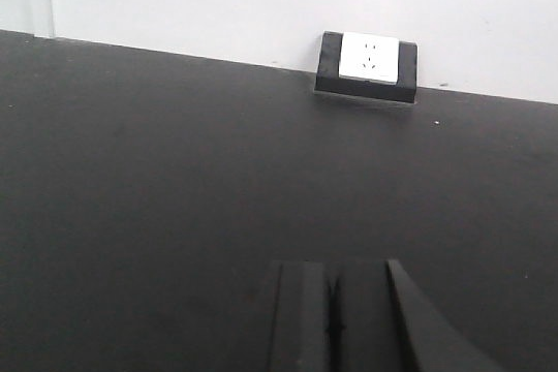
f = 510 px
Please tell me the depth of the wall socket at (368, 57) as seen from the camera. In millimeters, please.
767 mm
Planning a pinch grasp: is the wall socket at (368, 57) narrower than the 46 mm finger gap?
No
